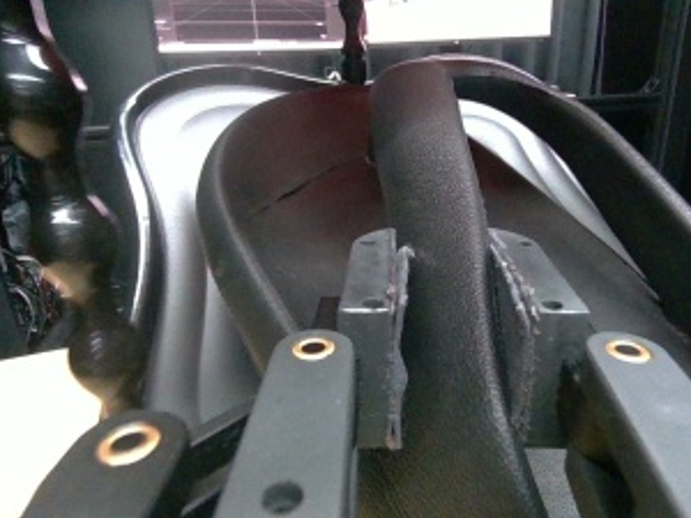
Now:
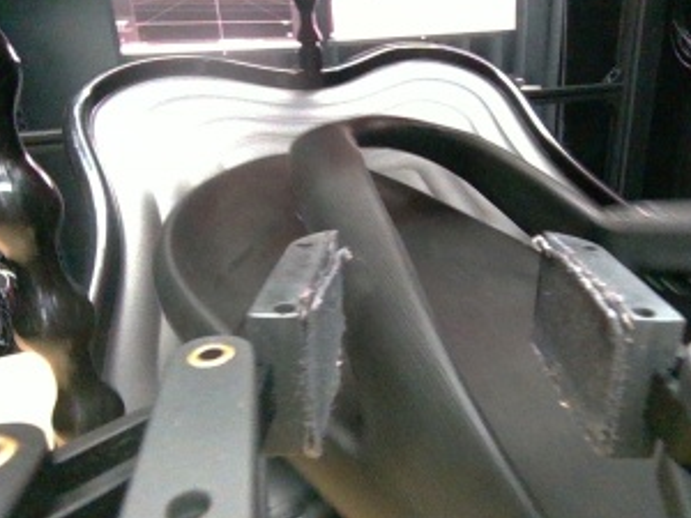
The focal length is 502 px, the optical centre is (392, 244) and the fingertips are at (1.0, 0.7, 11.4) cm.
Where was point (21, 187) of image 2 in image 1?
[82, 225]
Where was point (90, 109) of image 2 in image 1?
[135, 118]
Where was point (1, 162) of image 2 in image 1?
[65, 202]
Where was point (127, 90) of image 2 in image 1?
[171, 99]
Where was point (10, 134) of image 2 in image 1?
[74, 171]
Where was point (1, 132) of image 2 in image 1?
[66, 170]
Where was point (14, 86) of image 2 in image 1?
[80, 117]
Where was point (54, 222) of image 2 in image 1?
[112, 261]
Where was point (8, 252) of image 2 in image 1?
[65, 290]
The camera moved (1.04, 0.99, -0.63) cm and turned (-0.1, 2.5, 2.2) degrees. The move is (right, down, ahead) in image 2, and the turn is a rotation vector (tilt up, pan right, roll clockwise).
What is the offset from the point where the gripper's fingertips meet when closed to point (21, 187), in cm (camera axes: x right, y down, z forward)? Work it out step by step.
Same point in image 1: (82, 225)
Lens distortion: small
Without the rotation = (82, 225) rotated by (0.1, -2.5, -2.2) degrees = (50, 236)
Disparity in y = 236 - 187 = 49 px
Pixels from centre = 236 - 244 = -8 px
Depth = (focal length * move down - pixels from centre * move ahead) / disparity = (502 * 0.99 - (-8) * (-0.63)) / 49 = (496.98 - 5.04) / 49 = 491.94 / 49 = 10.0 cm
Right of the camera = (x - centre x) * depth / focal length = (21 - 392) * 10.0 / 502 = -7.4 cm
Down from the camera = (y - centre y) * depth / focal length = (187 - 244) * 10.0 / 502 = -1.1 cm
Offset = (right, down, depth) - fingertips = (-7.4, -1.1, 10.0) - (1.0, 0.7, 11.4) = (-8.4, -1.8, -1.4) cm
Between the fingers? no
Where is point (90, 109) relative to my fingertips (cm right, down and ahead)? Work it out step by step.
Same point in image 1: (135, 118)
Lens distortion: small
Without the rotation = (135, 118) rotated by (0.1, -2.5, -2.2) degrees = (102, 125)
Disparity in y = 125 - 109 = 16 px
Pixels from centre = 125 - 244 = -119 px
Depth = (focal length * move down - pixels from centre * move ahead) / disparity = (502 * 0.99 - (-119) * (-0.63)) / 16 = (496.98 - 74.97) / 16 = 422.01 / 16 = 26.4 cm
Right of the camera: about -16.0 cm
Down from the camera: about -7.2 cm
Offset = (right, down, depth) - fingertips = (-16.0, -7.2, 26.4) - (1.0, 0.7, 11.4) = (-17.0, -7.9, 15.0) cm
Between the fingers? no
